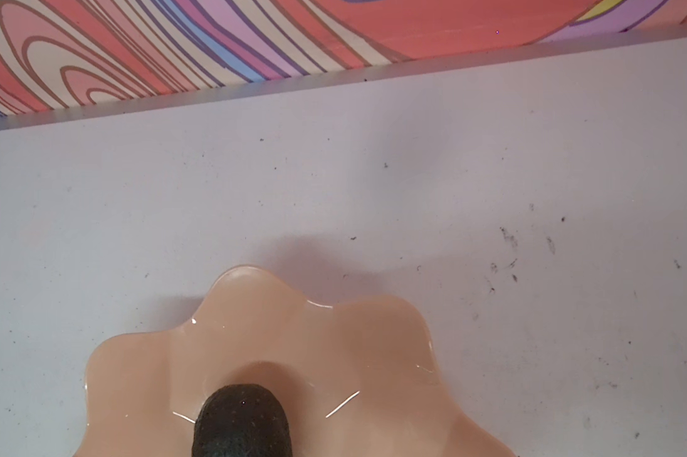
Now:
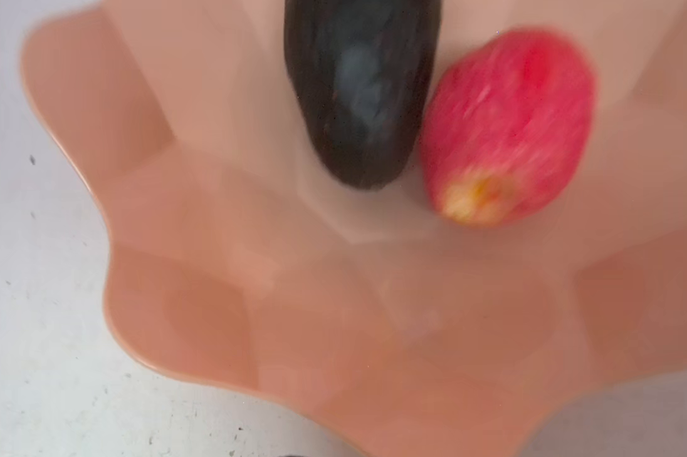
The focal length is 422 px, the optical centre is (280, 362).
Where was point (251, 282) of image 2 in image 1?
out of view
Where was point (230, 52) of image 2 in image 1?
[167, 447]
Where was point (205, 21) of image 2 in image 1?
[149, 434]
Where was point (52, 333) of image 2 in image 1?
out of view
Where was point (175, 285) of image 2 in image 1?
out of view
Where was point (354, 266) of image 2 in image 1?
out of view
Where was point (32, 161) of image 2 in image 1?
out of view
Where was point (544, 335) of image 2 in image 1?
out of view
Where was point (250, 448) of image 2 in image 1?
out of view
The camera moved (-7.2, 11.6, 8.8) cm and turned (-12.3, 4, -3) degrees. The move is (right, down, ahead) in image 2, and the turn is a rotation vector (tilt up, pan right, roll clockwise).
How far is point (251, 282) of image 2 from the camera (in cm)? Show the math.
Same point in image 1: out of view, so can't triangulate
Estimated depth: about 17.0 cm
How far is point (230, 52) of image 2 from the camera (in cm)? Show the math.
Same point in image 1: (167, 447)
Lens distortion: small, but non-square pixels can throw off triangulation
Estimated depth: about 18.5 cm
